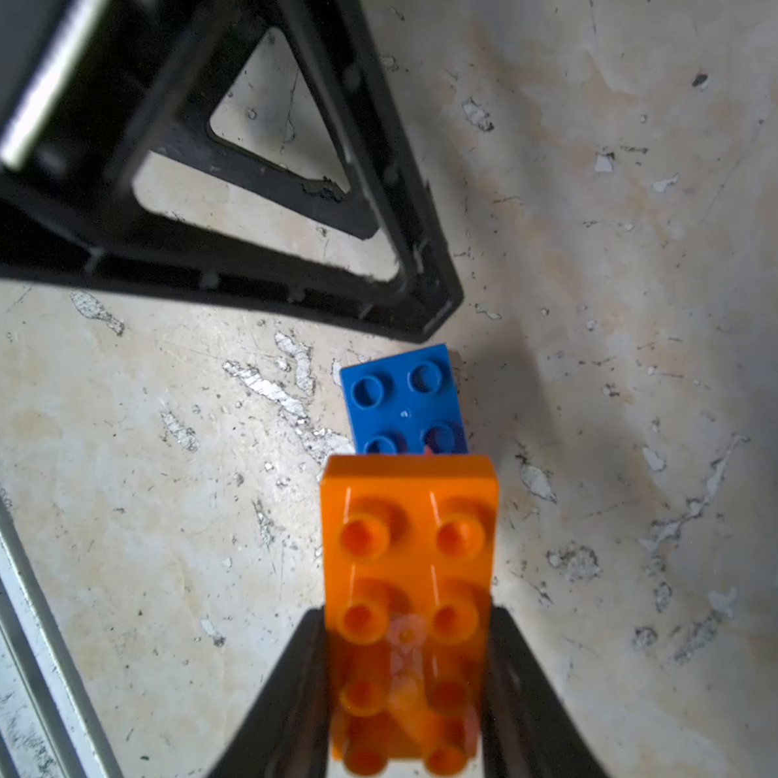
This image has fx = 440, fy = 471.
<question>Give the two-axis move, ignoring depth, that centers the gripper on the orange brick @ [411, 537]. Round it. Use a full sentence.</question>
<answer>Getting the TCP in line with the orange brick @ [411, 537] takes 0 cm right and 3 cm up.</answer>
